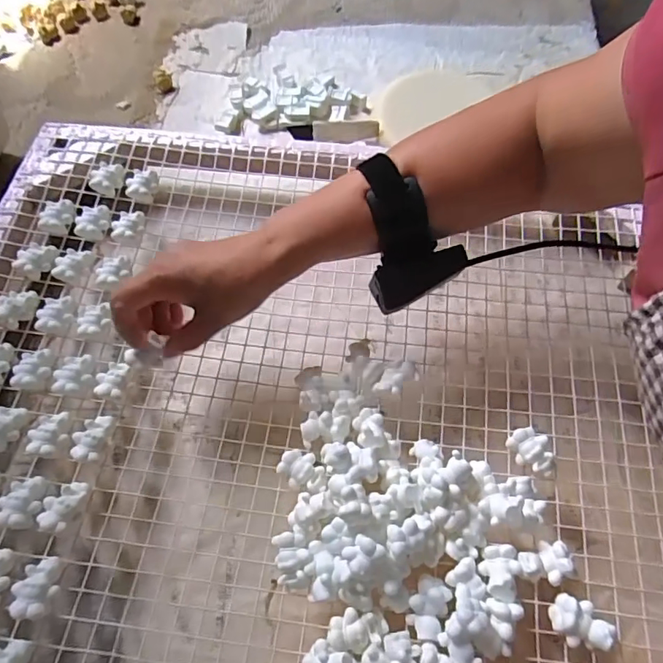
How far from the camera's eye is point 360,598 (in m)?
0.303

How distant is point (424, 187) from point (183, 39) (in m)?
0.502

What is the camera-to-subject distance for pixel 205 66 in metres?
0.637

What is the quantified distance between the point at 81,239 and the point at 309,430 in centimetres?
26.7

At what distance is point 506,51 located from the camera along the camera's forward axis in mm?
648

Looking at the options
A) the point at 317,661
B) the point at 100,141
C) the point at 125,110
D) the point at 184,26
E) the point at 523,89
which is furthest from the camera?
the point at 184,26

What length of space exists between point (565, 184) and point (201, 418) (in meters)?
0.324

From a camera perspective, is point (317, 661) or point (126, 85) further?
point (126, 85)

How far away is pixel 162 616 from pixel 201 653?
38 millimetres

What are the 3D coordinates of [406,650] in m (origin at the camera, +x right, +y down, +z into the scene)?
(0.044, 0.186, 0.289)

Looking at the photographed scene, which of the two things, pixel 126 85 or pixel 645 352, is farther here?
pixel 126 85

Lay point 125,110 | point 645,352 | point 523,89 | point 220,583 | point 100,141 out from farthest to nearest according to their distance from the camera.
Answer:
point 125,110, point 100,141, point 220,583, point 523,89, point 645,352

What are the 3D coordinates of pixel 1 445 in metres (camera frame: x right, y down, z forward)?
(-0.231, 0.080, 0.356)

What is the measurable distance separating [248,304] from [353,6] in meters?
0.564

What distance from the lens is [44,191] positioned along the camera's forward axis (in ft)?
1.531

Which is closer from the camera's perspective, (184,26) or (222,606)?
(222,606)

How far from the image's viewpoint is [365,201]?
1.091 ft

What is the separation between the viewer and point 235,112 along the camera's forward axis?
0.579 meters

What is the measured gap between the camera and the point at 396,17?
0.692 metres

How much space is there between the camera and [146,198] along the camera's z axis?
460 millimetres

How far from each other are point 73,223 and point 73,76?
31.0 centimetres

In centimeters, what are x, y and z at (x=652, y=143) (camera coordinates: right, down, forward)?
(14.5, -8.5, 22.4)

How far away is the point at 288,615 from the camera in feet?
1.158
